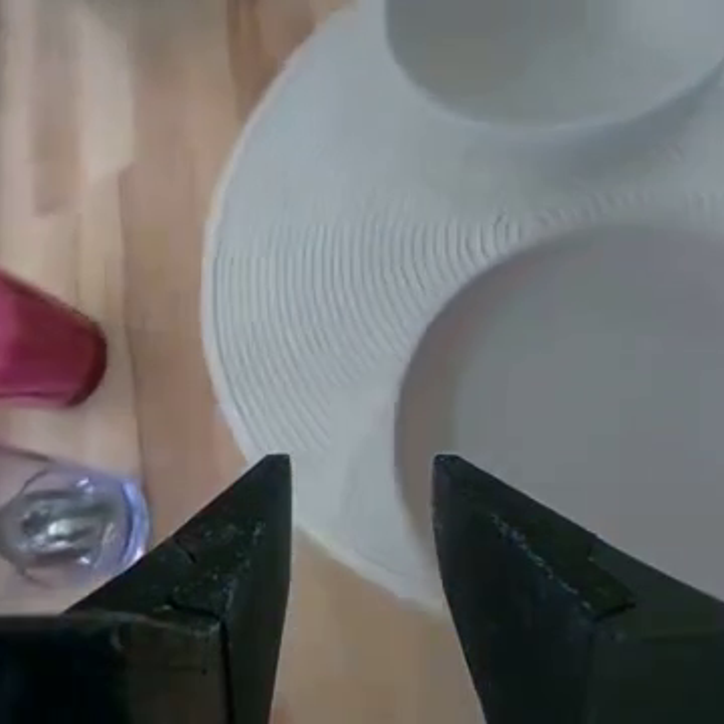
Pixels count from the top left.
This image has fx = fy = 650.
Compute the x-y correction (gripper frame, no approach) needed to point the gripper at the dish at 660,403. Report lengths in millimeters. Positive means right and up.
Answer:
142, -53
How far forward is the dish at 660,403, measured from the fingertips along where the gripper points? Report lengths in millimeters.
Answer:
160
